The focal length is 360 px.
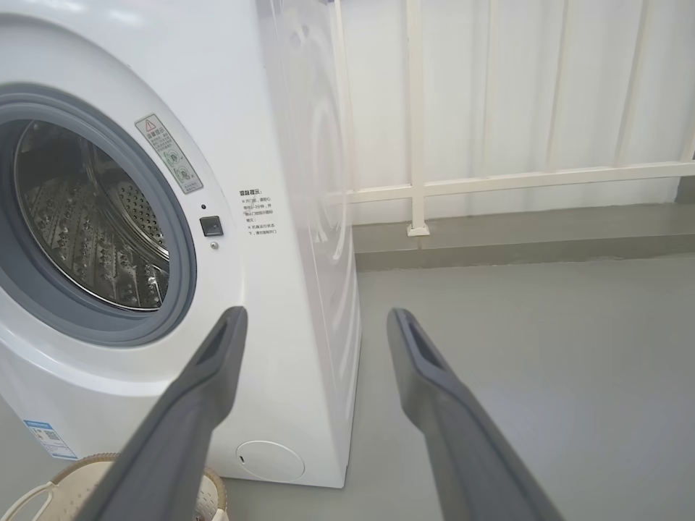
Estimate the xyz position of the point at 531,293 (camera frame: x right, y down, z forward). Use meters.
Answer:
(0.463, 0.086, 0.964)

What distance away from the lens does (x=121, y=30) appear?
0.263 metres

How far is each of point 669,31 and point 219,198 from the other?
1213mm

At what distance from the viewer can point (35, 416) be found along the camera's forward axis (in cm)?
53.6

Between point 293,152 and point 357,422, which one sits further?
point 357,422

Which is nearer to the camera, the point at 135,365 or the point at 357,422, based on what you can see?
the point at 135,365

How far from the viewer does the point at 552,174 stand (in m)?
1.072

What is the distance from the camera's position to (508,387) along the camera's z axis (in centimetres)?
70.6

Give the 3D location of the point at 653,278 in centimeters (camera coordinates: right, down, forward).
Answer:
(76.9, 4.7, 96.8)

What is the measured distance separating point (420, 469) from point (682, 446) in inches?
15.56

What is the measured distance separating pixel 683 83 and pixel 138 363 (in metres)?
1.412

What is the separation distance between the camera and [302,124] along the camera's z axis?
362 millimetres

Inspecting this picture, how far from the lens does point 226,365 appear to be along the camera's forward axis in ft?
0.251

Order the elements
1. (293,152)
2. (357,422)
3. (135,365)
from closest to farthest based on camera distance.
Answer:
1. (293,152)
2. (135,365)
3. (357,422)

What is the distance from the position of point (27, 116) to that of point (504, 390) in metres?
0.820

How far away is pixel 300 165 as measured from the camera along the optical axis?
350 millimetres

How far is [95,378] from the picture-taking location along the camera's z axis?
484 mm
